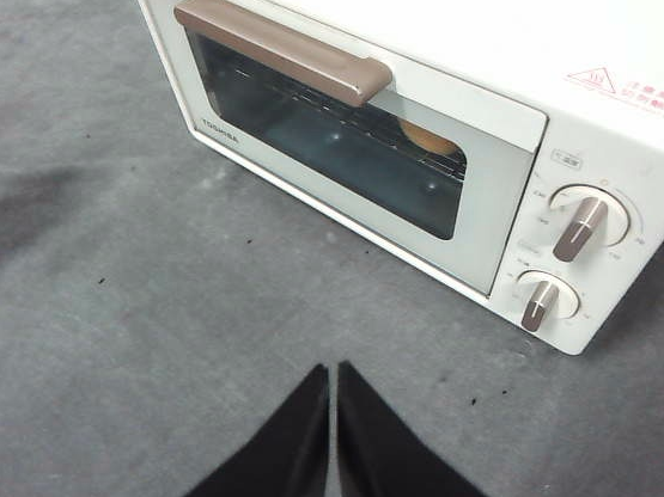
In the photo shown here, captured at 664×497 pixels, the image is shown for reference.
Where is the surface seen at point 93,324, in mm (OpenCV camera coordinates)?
(-181, 58, 411)

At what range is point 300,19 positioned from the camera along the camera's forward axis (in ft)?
0.947

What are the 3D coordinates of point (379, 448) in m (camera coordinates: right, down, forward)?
(0.007, 0.031, 0.083)

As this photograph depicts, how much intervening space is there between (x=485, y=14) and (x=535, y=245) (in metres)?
0.122

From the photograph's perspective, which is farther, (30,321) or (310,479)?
(30,321)

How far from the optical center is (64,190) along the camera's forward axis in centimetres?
49.2

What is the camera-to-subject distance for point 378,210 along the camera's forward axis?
38.5cm

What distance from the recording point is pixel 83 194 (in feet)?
1.604

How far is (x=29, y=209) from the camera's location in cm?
48.2

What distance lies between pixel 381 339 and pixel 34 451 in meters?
0.245

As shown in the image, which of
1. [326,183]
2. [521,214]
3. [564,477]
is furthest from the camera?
[326,183]

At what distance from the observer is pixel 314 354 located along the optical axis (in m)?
0.387

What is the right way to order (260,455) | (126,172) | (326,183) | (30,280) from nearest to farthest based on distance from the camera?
(260,455), (326,183), (30,280), (126,172)

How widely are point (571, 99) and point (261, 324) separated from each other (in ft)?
0.858

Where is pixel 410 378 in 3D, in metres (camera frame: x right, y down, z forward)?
(0.055, 0.090, 0.373)

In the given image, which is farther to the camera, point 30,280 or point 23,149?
point 23,149

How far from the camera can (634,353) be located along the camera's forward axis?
373 mm

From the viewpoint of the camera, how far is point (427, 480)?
0.075m

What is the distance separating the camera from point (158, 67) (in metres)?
0.588

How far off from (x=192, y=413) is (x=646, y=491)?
0.289 m

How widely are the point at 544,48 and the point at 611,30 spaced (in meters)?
0.034

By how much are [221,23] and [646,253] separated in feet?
0.819

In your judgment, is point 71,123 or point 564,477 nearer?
point 564,477
